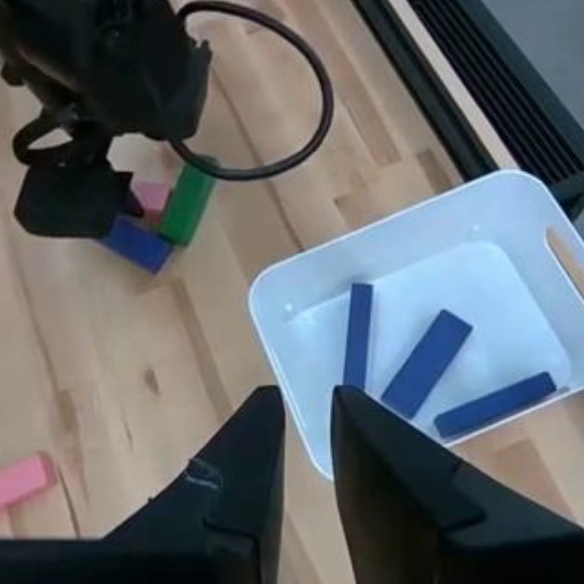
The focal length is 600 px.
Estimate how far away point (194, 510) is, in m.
0.063
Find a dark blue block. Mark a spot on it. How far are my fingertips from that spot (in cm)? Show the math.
Where the fingertips would meet: pixel (318, 417), depth: about 10.9 cm
Dark blue block: pixel (513, 398), depth: about 37.0 cm
Forward = object depth - fingertip depth = 37.0 - 10.9 = 26.1 cm
Right of the fingertips: about 14.7 cm
Down from the fingertips: about 3.3 cm
Total distance = sqrt(forward^2 + right^2 + down^2) = sqrt(26.1^2 + 14.7^2 + 3.3^2) = 30.1 cm
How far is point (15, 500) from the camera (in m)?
0.416
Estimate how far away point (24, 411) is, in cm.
43.9
